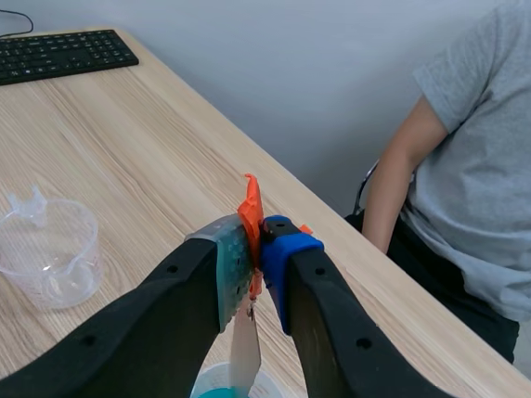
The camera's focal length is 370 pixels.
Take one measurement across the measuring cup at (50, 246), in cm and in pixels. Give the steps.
Actual size ≈ 9.9 cm
Edges: (26, 293), (74, 201)
Size in pixels = √((74 − 26)² + (293 − 201)²) = 104 px
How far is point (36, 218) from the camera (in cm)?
37.3
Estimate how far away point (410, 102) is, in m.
0.947
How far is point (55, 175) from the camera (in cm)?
49.6
